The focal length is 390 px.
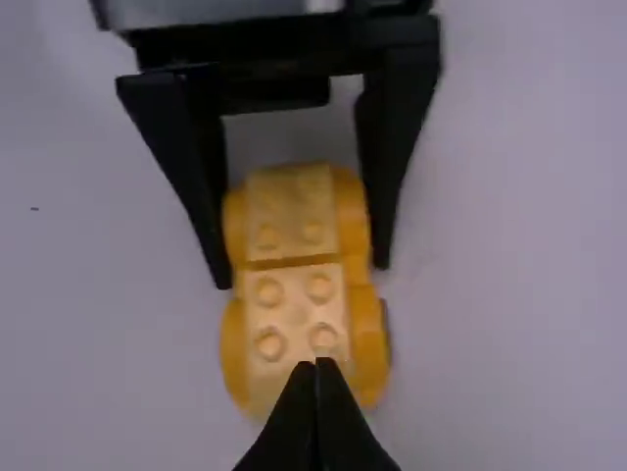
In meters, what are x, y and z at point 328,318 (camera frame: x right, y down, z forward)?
(0.005, 0.026, 0.127)

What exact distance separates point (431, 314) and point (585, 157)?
115mm

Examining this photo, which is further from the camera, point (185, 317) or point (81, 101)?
point (81, 101)

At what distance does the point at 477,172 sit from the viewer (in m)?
0.188

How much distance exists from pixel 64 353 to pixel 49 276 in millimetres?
39

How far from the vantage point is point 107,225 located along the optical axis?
0.614 feet

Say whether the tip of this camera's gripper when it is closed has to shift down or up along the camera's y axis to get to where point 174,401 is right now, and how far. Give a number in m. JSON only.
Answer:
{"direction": "down", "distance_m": 0.030}

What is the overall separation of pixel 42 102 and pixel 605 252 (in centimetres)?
30.6

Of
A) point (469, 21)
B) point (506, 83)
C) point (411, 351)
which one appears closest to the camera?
point (411, 351)

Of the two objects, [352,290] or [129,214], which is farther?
[129,214]

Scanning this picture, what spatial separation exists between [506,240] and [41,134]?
0.250 m

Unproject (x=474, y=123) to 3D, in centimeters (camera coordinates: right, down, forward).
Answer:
(8.4, -6.1, 20.1)

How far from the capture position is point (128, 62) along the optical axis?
0.763ft

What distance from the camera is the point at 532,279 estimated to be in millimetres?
165

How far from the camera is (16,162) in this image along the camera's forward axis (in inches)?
8.10

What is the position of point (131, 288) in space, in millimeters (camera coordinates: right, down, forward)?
(-83, 22, 173)

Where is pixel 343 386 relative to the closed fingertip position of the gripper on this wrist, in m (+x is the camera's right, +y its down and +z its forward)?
(0.005, -0.006, -0.019)

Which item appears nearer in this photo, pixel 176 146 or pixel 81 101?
pixel 176 146

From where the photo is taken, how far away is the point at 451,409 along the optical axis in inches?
5.75

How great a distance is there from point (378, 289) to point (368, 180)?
0.049 meters

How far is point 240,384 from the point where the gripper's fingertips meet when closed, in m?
0.045

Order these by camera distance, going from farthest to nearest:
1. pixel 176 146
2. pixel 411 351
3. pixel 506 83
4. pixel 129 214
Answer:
pixel 506 83 > pixel 129 214 > pixel 411 351 > pixel 176 146

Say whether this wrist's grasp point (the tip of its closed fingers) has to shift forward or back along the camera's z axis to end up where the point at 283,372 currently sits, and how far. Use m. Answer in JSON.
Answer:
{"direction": "forward", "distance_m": 0.028}

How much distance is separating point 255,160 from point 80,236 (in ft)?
0.304

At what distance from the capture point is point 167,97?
11.6 centimetres

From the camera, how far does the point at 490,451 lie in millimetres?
140

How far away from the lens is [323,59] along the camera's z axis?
0.123 metres
